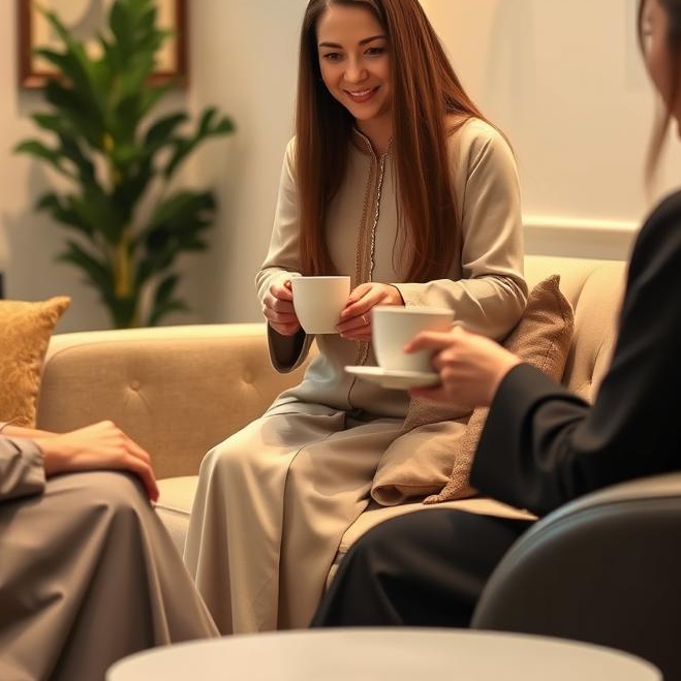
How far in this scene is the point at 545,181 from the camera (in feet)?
14.2

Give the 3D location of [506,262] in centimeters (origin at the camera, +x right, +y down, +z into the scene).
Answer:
(30, -14, 307)

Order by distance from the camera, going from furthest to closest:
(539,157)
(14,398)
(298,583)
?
(539,157), (14,398), (298,583)

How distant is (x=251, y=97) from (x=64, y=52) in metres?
0.82

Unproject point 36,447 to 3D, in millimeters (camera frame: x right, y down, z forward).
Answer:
(-427, 151, 2345)

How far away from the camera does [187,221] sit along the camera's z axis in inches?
237

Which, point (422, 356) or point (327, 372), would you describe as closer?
point (422, 356)

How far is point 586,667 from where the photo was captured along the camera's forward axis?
4.90ft

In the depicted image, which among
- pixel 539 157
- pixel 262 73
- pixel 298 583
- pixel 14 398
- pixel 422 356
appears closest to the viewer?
pixel 422 356

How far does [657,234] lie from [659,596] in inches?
14.8

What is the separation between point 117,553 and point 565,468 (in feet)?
2.39

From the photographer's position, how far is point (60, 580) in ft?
7.46

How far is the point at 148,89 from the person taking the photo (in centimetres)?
609

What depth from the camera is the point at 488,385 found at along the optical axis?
2.02 m

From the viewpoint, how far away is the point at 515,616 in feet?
5.81

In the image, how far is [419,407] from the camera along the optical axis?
3.00 m

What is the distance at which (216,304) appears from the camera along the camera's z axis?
6.21 meters

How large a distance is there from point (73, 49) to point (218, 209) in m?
0.81

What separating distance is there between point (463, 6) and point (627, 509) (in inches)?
125

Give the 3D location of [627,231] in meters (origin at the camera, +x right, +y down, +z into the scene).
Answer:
(0.68, -0.26, 3.96)

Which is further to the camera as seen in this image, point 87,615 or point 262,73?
point 262,73

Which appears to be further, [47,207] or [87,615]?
[47,207]

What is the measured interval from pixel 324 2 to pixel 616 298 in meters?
0.79
